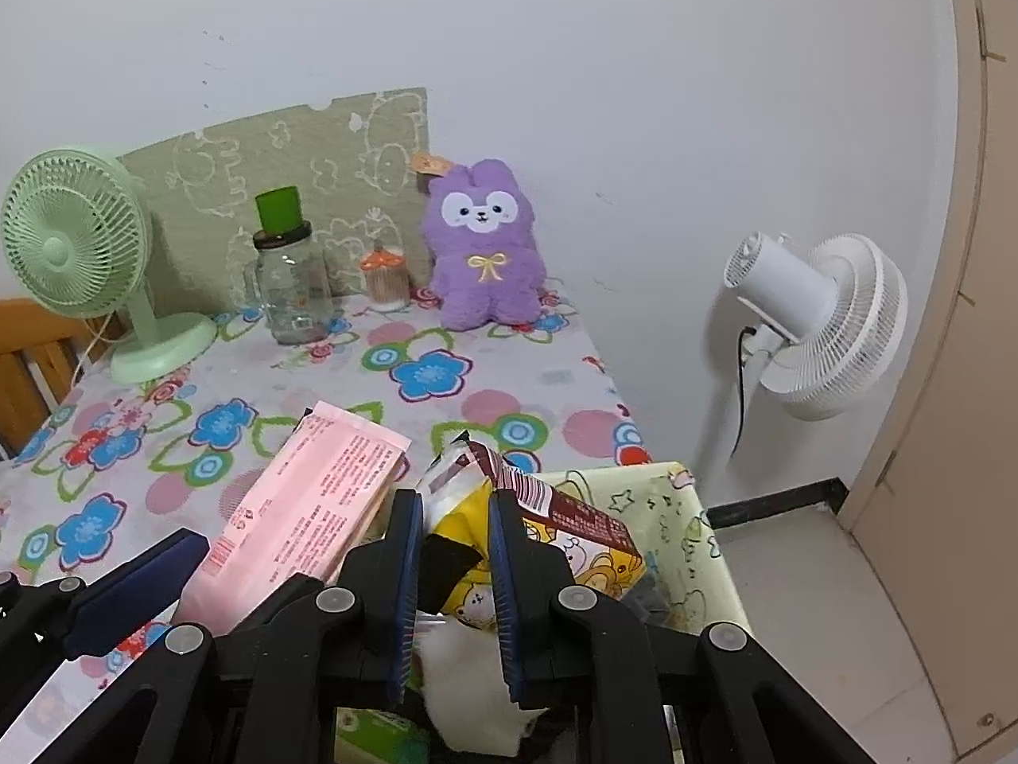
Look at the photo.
If the two vertical halves of the frame changed places, would the white floor fan be found to the right of the centre line?
no

If the white floor fan were slid sideways to the nearer side edge of the photo, which edge would it reach, right or left?
right

Pulled directly away from the camera, would the purple plush toy lead the way ahead of the yellow cartoon snack packet at (604,559)?
yes

Rotating the picture 90 degrees counterclockwise, which would sit farther left, the yellow cartoon snack packet at (604,559) or the white floor fan?
the white floor fan

